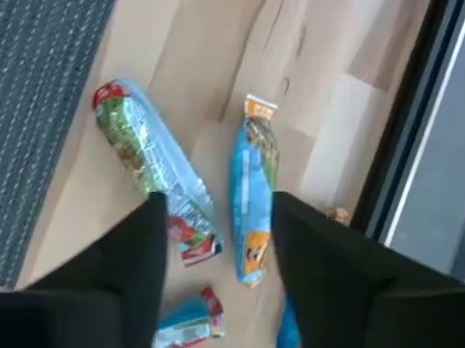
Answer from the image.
the blue granola bar at (x=253, y=203) range from camera (cm): 25.8
required lateral move for the blue granola bar at (x=253, y=203): right
